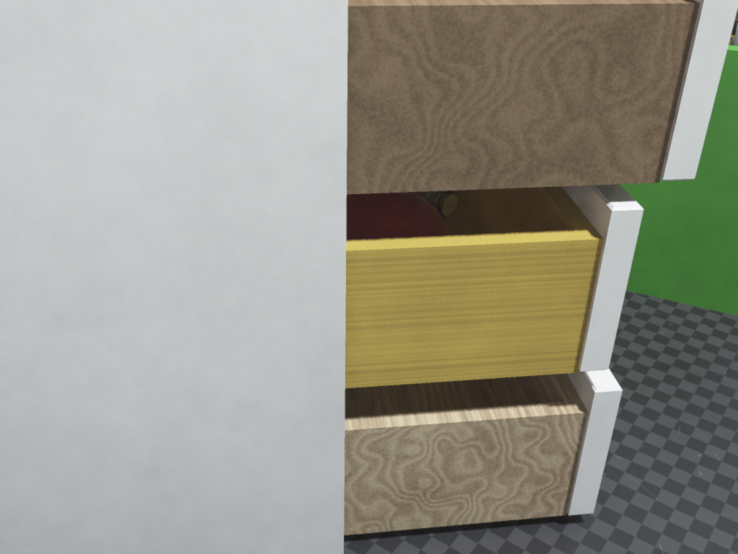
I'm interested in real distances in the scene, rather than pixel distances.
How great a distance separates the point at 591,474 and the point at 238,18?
9.76 inches

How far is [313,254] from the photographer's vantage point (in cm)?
26.9

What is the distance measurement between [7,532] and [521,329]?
217 millimetres

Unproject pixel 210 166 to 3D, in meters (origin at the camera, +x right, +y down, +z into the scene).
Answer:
(-0.049, -0.034, 0.248)

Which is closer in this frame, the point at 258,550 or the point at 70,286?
the point at 70,286

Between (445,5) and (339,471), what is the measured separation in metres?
0.18

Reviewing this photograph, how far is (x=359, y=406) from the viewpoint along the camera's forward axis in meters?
0.43

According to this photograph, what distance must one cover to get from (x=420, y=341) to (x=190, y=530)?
0.12m

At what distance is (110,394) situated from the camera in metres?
0.29

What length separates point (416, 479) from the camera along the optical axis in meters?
0.35

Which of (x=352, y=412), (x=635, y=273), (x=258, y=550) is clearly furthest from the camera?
(x=635, y=273)

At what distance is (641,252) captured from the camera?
21.17 inches

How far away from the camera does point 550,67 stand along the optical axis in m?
0.26

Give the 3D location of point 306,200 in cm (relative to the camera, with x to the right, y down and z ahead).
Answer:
(-2.0, -2.5, 25.8)

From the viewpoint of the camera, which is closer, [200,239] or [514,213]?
[200,239]

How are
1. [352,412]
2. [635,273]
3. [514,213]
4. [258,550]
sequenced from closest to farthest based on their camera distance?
1. [258,550]
2. [514,213]
3. [352,412]
4. [635,273]

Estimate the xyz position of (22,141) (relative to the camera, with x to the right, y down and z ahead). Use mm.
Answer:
(-102, -40, 236)

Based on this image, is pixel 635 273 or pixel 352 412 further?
pixel 635 273

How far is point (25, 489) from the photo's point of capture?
1.001 feet

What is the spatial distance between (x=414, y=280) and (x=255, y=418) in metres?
0.08

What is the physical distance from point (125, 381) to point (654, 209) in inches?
14.53

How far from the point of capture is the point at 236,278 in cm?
27.0

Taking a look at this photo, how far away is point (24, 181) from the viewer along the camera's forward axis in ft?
0.80
